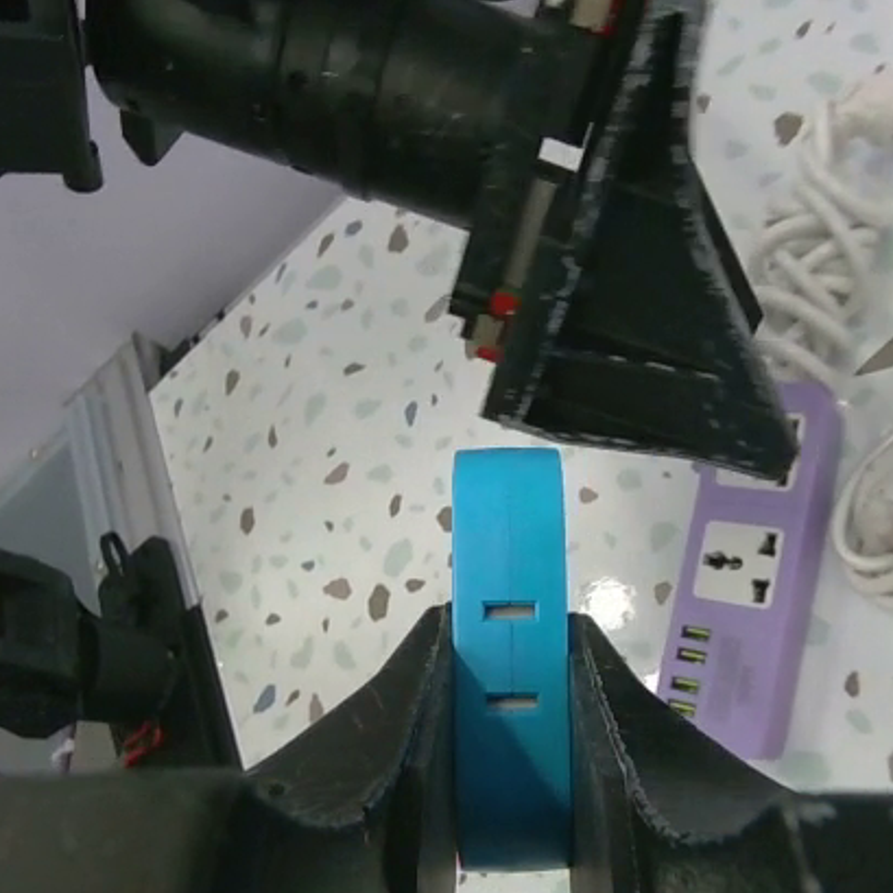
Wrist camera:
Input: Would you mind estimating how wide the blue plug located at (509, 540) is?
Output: 1.6 cm
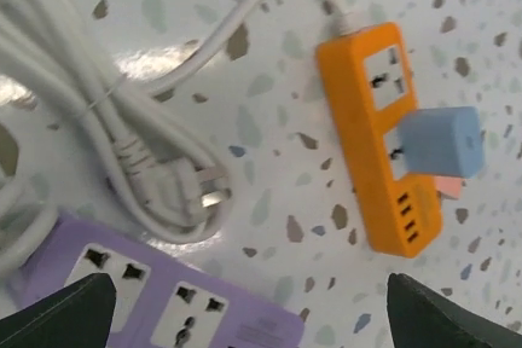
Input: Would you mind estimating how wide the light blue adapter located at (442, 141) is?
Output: 5.1 cm
